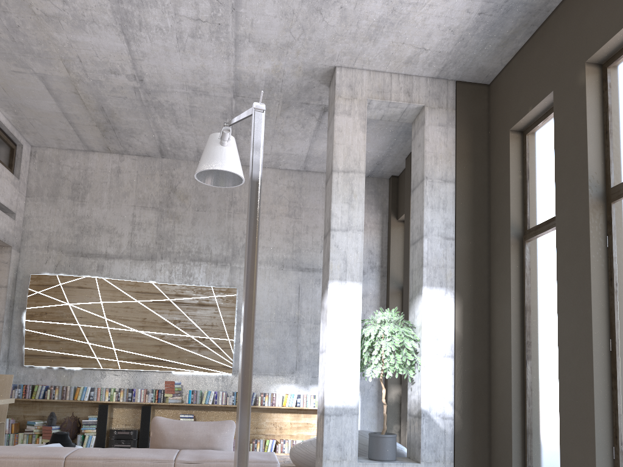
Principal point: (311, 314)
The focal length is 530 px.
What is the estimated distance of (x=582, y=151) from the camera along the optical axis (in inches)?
191

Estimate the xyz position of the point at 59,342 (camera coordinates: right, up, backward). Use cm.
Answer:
(-415, -48, -879)

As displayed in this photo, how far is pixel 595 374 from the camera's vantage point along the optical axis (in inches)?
179

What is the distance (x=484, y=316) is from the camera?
6465 mm

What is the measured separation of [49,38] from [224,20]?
2168mm

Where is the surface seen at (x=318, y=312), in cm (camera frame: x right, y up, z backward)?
(13, 3, -966)

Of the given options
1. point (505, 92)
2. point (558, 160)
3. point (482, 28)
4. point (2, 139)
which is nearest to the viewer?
point (558, 160)

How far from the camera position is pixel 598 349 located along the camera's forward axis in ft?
15.0

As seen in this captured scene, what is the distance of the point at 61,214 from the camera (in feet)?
30.2

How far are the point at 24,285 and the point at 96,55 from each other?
426 cm

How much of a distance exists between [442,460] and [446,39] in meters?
4.79

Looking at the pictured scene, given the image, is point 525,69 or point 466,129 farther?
point 466,129

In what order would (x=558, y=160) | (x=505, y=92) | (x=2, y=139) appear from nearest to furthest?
(x=558, y=160) < (x=505, y=92) < (x=2, y=139)

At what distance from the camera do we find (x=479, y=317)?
6.45 m

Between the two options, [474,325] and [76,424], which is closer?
[474,325]

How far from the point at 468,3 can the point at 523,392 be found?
162 inches

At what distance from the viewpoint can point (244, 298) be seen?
2671mm

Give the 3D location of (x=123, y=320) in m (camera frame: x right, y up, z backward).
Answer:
(-3.17, -0.12, -8.99)

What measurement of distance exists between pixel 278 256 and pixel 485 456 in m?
5.10

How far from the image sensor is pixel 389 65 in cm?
653

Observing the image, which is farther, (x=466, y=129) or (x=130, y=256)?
(x=130, y=256)

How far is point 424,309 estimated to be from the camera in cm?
637

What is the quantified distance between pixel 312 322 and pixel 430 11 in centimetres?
539
